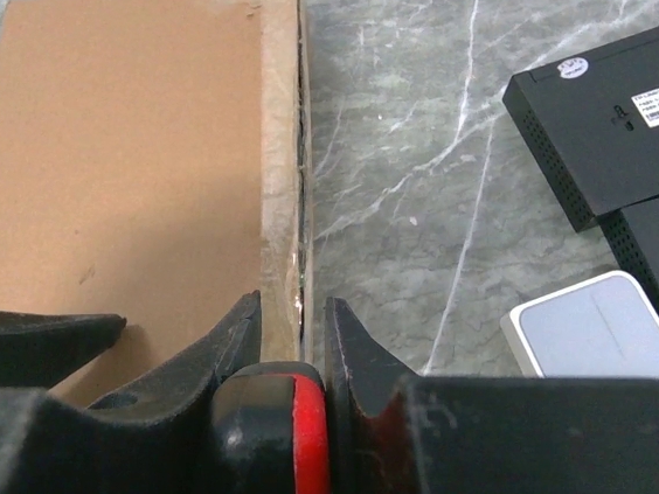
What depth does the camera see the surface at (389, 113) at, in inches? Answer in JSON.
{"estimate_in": 13.1}
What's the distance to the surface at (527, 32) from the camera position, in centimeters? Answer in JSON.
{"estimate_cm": 34.7}
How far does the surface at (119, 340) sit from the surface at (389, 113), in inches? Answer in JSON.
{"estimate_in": 8.4}
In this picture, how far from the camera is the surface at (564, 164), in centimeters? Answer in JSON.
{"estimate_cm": 28.7}
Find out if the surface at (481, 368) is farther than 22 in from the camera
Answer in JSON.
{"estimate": false}
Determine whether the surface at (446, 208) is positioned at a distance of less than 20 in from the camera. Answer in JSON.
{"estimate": true}
